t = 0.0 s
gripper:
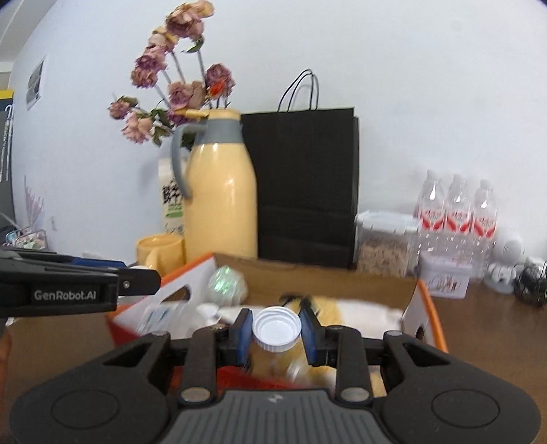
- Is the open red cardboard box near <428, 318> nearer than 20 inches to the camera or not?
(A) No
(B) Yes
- (B) Yes
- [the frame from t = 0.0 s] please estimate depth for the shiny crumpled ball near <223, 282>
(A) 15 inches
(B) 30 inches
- (A) 15 inches
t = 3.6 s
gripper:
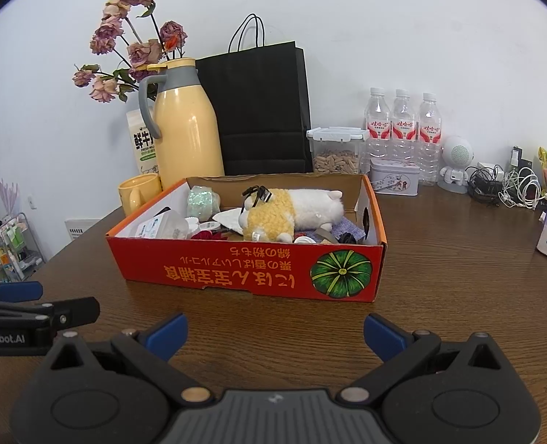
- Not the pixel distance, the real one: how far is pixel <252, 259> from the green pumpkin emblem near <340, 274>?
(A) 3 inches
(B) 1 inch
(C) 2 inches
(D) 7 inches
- (A) 3 inches
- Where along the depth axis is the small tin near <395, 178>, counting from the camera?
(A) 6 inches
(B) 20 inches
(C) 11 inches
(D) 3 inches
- (B) 20 inches
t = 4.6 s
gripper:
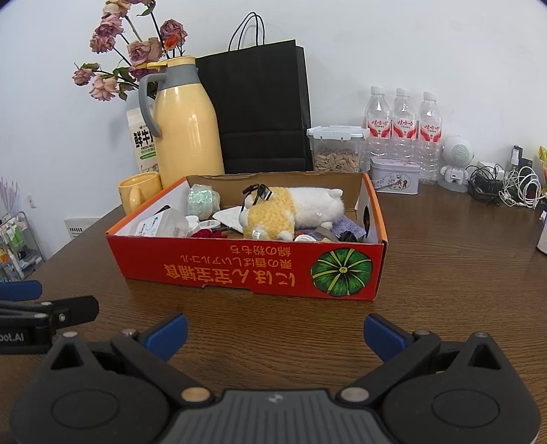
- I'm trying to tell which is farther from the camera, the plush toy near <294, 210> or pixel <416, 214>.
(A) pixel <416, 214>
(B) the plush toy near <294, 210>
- (A) pixel <416, 214>
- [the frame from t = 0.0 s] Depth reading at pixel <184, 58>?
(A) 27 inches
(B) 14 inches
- (A) 27 inches
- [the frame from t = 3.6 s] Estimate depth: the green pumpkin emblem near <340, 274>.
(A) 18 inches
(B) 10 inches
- (B) 10 inches
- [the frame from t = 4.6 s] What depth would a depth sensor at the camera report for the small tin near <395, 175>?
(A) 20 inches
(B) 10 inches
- (A) 20 inches
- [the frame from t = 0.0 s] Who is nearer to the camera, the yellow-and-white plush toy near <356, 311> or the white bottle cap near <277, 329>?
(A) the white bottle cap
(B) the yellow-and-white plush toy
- (A) the white bottle cap
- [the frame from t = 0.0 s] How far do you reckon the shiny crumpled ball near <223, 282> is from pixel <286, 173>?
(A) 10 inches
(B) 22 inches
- (A) 10 inches
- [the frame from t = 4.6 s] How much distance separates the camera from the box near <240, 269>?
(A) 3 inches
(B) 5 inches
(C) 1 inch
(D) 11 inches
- (D) 11 inches
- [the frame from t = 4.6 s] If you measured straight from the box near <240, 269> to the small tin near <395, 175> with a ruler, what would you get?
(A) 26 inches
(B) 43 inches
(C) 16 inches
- (C) 16 inches
